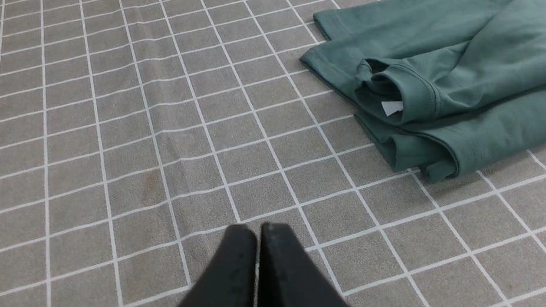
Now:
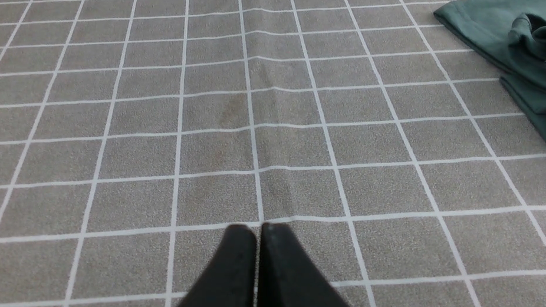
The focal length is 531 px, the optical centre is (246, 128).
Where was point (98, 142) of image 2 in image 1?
[42, 242]
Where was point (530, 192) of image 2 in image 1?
[381, 213]
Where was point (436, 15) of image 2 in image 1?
[301, 61]
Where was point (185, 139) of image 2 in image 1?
[116, 224]
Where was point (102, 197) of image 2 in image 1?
[58, 293]
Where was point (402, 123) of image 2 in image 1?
[285, 171]
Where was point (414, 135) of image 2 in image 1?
[295, 181]
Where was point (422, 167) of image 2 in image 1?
[303, 208]
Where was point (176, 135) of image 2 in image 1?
[107, 221]
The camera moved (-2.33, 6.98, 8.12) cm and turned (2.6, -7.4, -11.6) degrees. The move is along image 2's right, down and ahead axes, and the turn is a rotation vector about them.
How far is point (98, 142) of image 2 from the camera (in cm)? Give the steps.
In image 1: (42, 242)
Lens distortion: small
With the camera's turn undone = (42, 242) rotated by (-2.6, 7.4, 11.6) degrees = (95, 227)
Disparity in y = 227 − 142 = 85 px
Pixels from centre = 227 − 128 = 99 px
Depth = (focal length × move down − pixels from centre × move ahead) ÷ disparity = (531 × 6.98 − 99 × 8.12) ÷ 85 = (3706.38 − 803.88) ÷ 85 = 2902.5 ÷ 85 = 34.1 cm
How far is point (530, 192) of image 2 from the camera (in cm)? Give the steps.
In image 1: (381, 213)
Lens distortion: small
With the camera's turn undone = (381, 213) rotated by (-2.6, 7.4, 11.6) degrees = (434, 276)
Disparity in x = 434 − 530 = -96 px
Pixels from centre = 434 − 246 = 188 px
Depth = (focal length × move right − pixels from centre × move ahead) ÷ disparity = (531 × (-2.33) − 188 × 8.12) ÷ (-96) = (-1237.23 − 1526.56) ÷ (-96) = -2763.79 ÷ (-96) = 28.8 cm
